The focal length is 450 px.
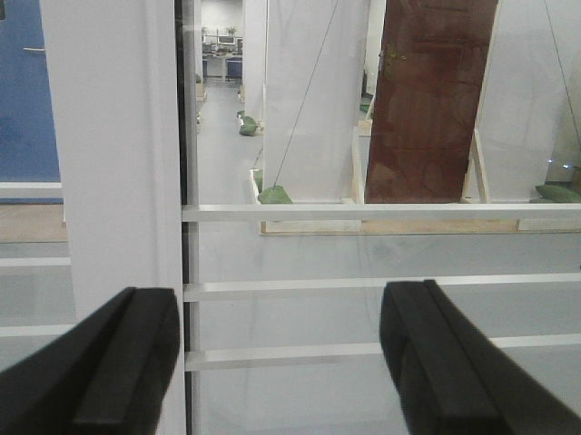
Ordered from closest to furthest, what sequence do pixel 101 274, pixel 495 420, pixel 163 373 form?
pixel 495 420, pixel 163 373, pixel 101 274

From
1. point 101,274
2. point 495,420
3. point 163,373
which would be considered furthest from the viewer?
point 101,274

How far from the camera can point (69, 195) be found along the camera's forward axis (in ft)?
1.07

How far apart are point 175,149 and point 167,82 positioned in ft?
0.17

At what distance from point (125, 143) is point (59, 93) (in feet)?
0.17

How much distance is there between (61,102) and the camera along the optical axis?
29.4 centimetres

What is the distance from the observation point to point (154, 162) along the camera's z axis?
326 mm

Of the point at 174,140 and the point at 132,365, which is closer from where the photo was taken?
the point at 132,365

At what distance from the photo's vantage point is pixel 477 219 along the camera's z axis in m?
0.39

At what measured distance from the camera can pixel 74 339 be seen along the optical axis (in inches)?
3.47

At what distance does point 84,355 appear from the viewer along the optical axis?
0.272 feet

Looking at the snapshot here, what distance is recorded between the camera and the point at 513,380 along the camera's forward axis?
0.258ft

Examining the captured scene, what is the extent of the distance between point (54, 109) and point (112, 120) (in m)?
0.04

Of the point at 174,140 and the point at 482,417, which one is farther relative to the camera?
the point at 174,140

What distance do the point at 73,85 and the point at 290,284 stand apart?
0.23 m

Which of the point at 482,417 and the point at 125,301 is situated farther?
the point at 125,301

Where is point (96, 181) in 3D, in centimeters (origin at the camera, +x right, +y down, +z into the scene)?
(-13.7, -1.3, 31.8)

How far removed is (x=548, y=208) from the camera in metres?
0.38

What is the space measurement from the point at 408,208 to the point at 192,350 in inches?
8.90

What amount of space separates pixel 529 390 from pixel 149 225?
29.2 cm

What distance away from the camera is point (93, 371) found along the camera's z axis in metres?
0.08

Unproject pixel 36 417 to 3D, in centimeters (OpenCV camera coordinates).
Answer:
(-3.8, 3.3, 6.7)

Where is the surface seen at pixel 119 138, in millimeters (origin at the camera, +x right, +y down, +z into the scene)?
(-118, -43, 310)
